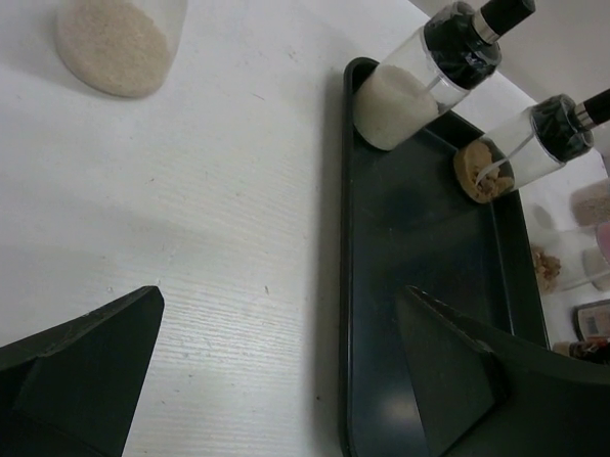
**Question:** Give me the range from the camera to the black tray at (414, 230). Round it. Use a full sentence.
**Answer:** The z-distance from the camera to the black tray at (414, 230) is 35cm.

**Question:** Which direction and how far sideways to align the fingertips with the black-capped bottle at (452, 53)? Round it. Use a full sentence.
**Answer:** The off-center distance of the black-capped bottle at (452, 53) from the gripper centerline is 12cm to the right.

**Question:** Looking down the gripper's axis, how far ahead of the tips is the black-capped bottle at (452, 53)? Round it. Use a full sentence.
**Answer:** Projected onto the approach axis, the distance from the fingertips to the black-capped bottle at (452, 53) comes to 20cm.

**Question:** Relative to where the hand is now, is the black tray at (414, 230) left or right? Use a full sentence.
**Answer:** Aligning the TCP with the black tray at (414, 230) requires a shift to the right.

